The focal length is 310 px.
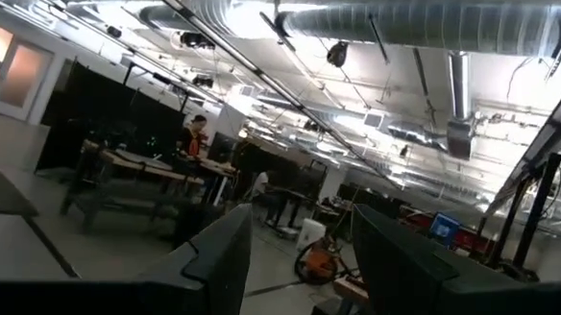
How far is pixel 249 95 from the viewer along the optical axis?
607.5 cm

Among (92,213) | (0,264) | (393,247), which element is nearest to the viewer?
(393,247)

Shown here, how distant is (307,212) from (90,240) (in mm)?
3777

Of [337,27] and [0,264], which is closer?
[0,264]

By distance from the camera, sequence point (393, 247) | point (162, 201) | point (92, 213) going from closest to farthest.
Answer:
point (393, 247) → point (92, 213) → point (162, 201)

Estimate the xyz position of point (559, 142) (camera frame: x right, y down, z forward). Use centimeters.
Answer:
(213.1, -11.3, 237.3)

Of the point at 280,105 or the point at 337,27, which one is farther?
the point at 280,105

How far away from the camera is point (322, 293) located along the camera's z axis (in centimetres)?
397.5

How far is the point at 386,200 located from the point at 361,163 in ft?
2.66

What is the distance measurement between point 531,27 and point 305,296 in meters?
3.28

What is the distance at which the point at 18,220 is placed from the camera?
2.88 meters

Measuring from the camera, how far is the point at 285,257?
4.86 meters

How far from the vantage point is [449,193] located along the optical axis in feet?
17.57

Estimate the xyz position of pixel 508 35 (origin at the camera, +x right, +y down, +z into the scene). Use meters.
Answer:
(1.545, -0.830, 2.116)

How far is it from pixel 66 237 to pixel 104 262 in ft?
1.79

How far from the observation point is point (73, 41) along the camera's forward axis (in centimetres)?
518.3

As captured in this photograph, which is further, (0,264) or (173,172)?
(173,172)

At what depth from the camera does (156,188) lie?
12.895ft

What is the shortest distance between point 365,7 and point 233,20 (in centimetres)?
155.6

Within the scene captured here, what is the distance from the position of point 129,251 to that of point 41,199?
56.04 inches

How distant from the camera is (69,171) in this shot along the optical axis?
13.842ft

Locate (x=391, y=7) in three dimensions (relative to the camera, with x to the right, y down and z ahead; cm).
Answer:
(84.9, -115.1, 239.7)

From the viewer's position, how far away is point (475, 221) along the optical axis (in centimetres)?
512.7
